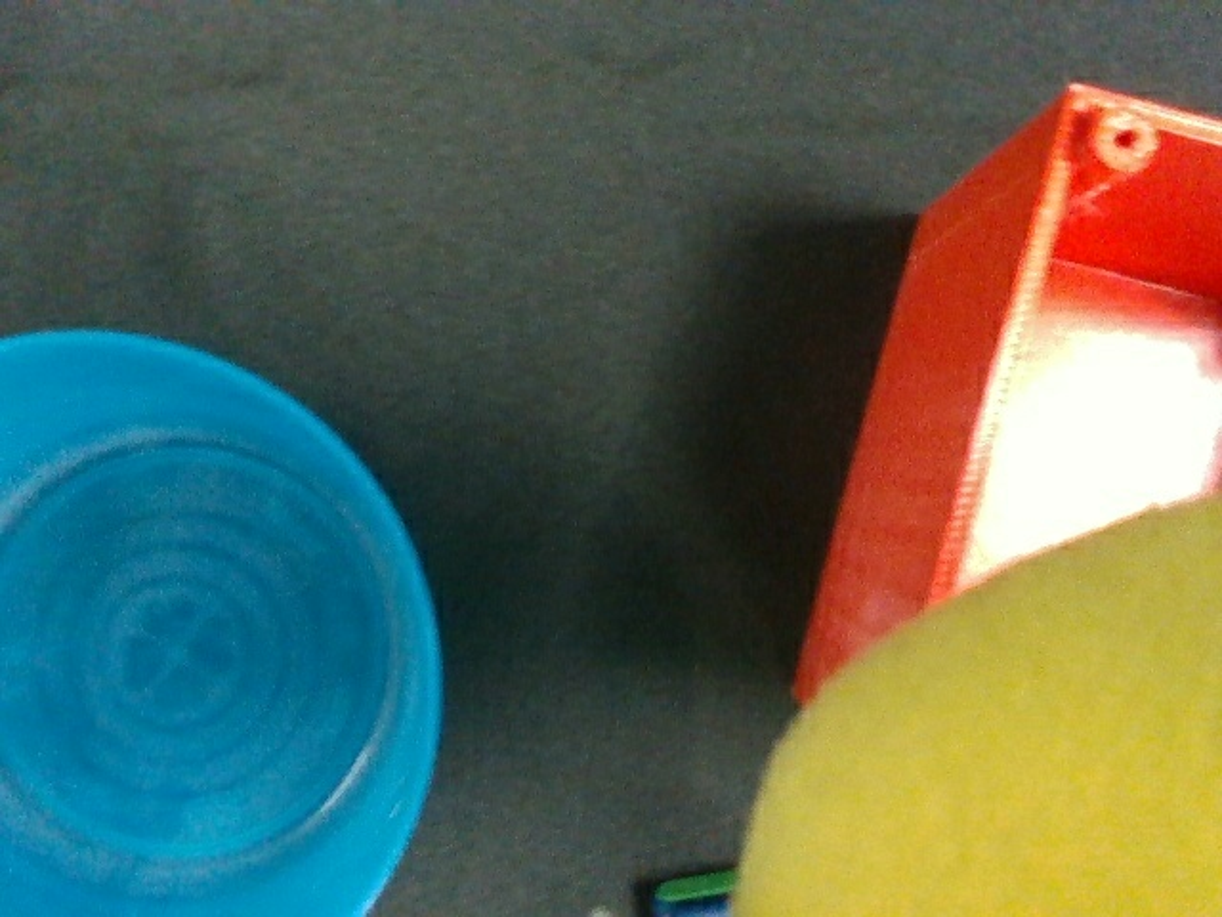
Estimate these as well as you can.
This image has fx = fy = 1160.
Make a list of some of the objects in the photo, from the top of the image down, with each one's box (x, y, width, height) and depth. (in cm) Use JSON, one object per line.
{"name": "red plastic box", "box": [794, 86, 428, 615], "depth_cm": 23.3}
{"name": "blue plastic bowl", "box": [0, 332, 441, 585], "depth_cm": 23.7}

